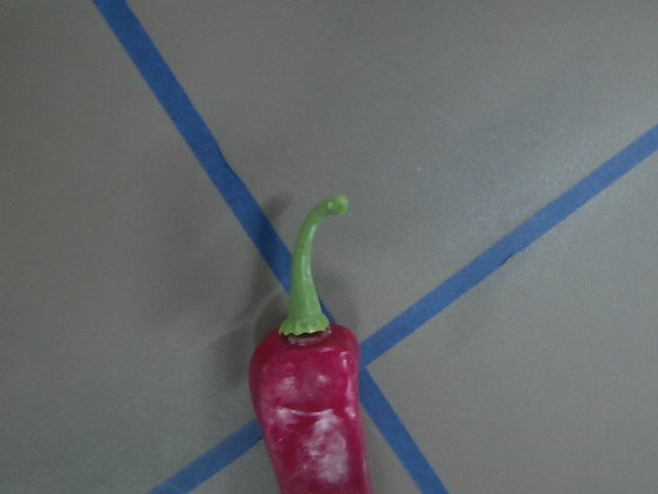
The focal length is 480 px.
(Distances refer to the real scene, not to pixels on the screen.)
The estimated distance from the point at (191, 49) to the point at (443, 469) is 0.202 m.
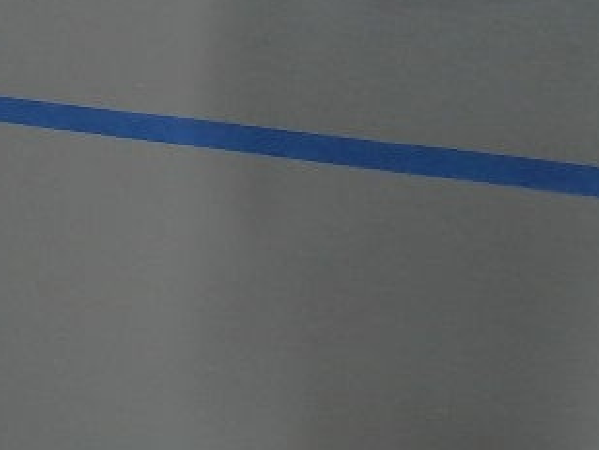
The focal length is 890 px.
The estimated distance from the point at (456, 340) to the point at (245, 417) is 0.082 m.
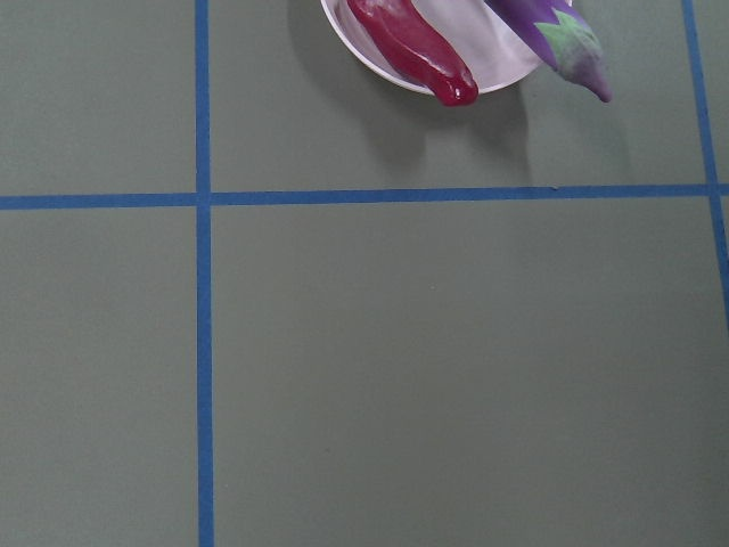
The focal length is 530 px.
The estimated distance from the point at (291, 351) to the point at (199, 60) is 0.230 m.
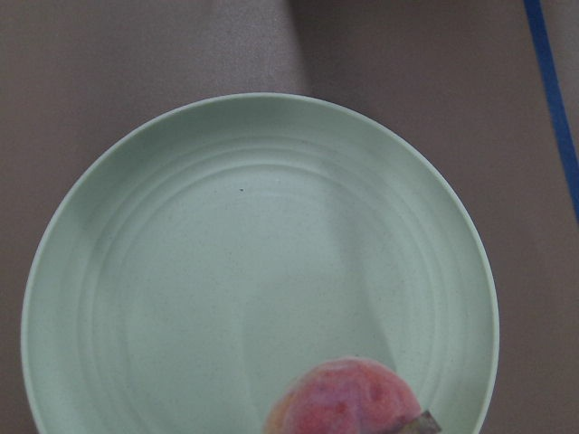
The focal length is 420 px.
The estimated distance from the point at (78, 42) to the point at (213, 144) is 0.109 m.
